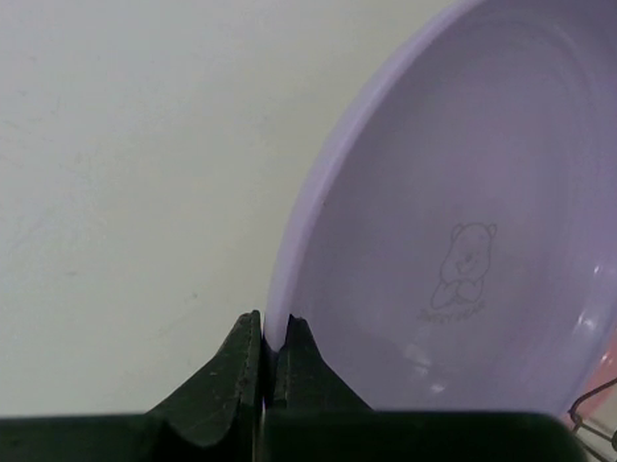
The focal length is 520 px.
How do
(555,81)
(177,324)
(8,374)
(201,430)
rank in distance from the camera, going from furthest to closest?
(177,324)
(8,374)
(555,81)
(201,430)

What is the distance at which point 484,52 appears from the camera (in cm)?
15.7

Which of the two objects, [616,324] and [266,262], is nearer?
[616,324]

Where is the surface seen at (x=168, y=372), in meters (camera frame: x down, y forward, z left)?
(0.108, 0.384, 0.106)

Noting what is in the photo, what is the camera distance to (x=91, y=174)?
306 mm

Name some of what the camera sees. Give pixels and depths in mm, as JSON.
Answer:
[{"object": "lilac plate", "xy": [497, 196], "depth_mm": 186}]

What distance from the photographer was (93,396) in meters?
0.359

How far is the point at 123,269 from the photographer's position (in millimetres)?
337

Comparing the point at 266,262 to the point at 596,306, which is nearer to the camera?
the point at 596,306

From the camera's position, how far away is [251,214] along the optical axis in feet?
1.203

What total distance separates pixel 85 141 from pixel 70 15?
0.217 ft

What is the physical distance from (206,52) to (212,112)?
0.036m

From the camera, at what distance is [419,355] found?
0.187 m

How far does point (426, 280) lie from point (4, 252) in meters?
0.249

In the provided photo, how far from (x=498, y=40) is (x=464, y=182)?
45mm

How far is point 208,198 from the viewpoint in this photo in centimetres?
34.6

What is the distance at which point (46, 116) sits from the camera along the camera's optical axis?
284 mm

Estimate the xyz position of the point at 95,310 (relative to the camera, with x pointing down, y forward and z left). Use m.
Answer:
(0.053, 0.338, 0.141)
